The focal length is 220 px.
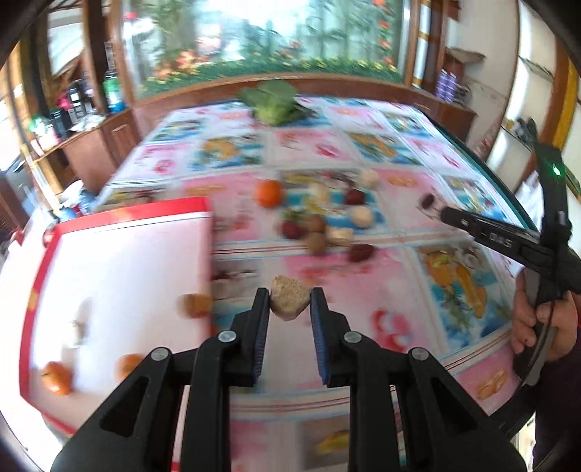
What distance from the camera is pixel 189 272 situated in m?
0.198

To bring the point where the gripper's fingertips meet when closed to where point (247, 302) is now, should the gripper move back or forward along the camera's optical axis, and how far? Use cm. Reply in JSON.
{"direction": "forward", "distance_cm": 5.5}

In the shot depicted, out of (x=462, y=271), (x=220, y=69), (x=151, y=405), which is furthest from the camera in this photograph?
(x=220, y=69)

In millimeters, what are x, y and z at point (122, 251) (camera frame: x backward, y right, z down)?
(-207, -191, 14)

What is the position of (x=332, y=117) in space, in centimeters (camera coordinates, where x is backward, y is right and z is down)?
(-45.9, 10.3, -28.5)

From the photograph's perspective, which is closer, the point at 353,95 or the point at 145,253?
the point at 145,253

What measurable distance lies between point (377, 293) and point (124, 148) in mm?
1552

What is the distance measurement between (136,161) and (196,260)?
0.303m

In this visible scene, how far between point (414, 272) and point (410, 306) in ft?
0.130

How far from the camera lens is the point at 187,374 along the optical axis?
0.200 feet

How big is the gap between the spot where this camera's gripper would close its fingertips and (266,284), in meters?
0.069

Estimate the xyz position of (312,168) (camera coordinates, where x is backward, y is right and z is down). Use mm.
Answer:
(-313, 35, -104)

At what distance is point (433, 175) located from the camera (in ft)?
1.044

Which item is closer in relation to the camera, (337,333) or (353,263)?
(337,333)

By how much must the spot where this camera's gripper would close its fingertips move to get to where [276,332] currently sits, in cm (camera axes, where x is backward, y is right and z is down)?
(-3.8, -0.9, 3.9)

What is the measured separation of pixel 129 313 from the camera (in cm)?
16.2

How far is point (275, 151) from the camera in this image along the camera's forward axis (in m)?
0.350

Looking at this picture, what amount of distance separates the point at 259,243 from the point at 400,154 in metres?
0.315

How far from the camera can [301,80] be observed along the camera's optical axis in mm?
1018

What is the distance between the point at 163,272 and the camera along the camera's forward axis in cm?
19.6

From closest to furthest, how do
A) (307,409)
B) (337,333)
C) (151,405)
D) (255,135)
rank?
(151,405)
(337,333)
(307,409)
(255,135)

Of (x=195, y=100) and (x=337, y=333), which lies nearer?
(x=337, y=333)

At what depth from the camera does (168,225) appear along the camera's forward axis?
23.7 centimetres

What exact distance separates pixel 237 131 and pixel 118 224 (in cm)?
29.9

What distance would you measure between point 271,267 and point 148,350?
13.8 cm

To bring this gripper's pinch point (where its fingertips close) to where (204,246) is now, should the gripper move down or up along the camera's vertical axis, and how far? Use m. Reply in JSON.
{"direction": "up", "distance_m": 0.029}

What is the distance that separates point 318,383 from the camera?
14.0 cm
